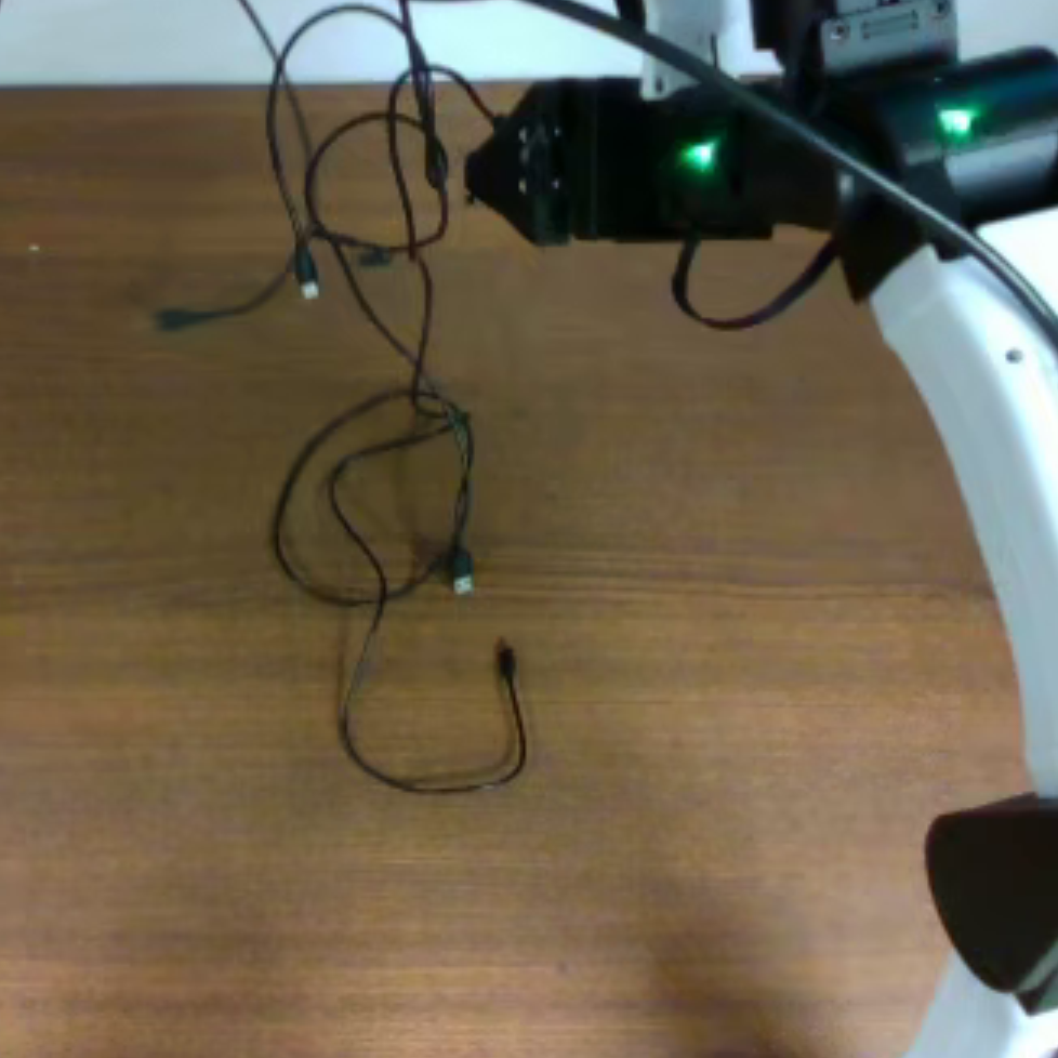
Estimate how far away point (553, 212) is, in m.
0.63
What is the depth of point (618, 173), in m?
0.62
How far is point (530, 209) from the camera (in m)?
0.64
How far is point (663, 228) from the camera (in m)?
0.64
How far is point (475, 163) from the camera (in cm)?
69.0
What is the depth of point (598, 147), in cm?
60.7
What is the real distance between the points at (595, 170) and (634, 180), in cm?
2.2
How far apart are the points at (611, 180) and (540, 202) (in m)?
0.03
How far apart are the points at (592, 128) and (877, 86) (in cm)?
14.4
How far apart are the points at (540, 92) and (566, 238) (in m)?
0.06
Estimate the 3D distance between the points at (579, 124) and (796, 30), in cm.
10.2
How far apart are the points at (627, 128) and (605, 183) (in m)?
0.03
